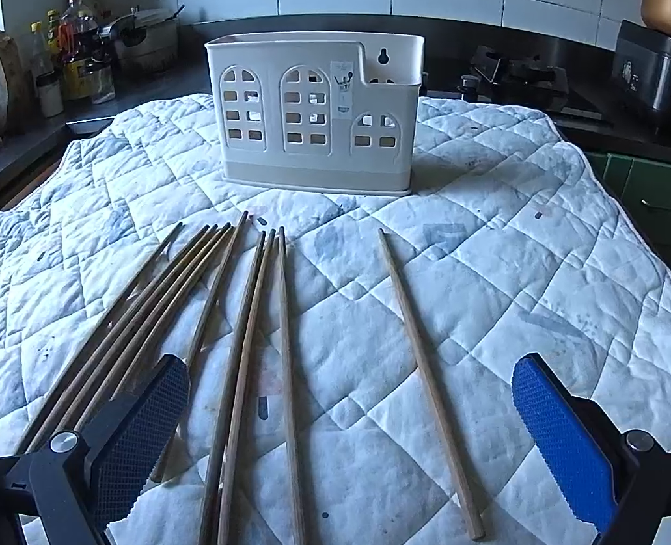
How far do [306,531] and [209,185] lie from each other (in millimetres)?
334

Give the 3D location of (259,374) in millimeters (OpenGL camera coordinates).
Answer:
(-44, -59, -224)

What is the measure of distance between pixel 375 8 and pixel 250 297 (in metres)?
1.047

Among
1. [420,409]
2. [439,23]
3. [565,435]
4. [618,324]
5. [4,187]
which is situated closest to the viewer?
[565,435]

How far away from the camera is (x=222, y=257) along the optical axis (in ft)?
0.993

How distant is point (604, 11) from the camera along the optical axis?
82.3cm

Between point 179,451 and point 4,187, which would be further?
point 4,187

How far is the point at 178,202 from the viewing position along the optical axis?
366mm

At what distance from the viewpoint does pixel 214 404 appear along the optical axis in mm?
206

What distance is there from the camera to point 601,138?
617 mm

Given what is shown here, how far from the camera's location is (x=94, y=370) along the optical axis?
213mm

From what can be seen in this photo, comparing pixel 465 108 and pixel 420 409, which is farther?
pixel 465 108

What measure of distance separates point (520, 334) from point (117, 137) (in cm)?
58.0

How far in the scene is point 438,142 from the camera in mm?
470

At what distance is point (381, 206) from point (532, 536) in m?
0.291

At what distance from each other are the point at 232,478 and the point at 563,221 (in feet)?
1.139

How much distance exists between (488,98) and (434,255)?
582mm

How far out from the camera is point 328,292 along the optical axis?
0.902ft

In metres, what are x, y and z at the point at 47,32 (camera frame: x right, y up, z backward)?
(-0.789, 0.627, -0.722)

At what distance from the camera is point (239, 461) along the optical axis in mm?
181

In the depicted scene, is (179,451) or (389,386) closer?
(179,451)

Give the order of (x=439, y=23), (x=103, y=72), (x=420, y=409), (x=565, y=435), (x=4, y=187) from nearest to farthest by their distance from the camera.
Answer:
(x=565, y=435) < (x=420, y=409) < (x=4, y=187) < (x=103, y=72) < (x=439, y=23)

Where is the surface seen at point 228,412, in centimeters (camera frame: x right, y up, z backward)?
(-5.7, -7.5, -20.0)
